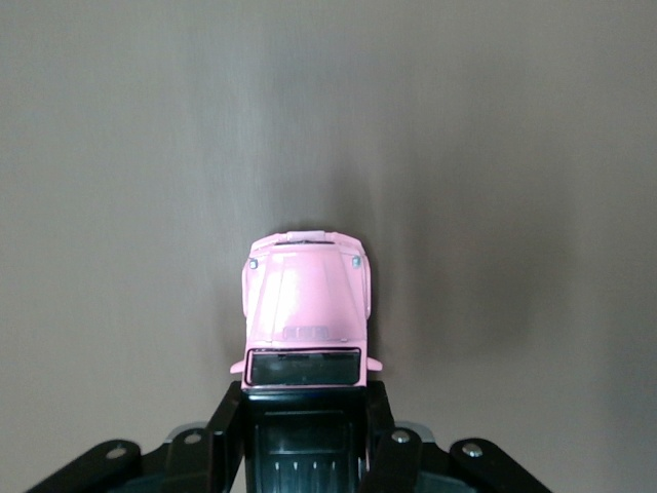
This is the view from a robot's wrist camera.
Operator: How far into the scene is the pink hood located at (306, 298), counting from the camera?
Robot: 144 millimeters
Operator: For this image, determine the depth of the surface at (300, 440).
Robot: 132 millimeters
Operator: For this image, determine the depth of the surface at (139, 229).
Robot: 168 millimeters
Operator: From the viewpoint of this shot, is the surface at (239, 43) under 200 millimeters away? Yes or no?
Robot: yes
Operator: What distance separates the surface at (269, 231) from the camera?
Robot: 168 millimeters
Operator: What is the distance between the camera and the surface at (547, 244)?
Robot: 168 millimeters
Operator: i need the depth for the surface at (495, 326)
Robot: 172 millimeters
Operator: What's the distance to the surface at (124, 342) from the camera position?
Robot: 174 millimeters
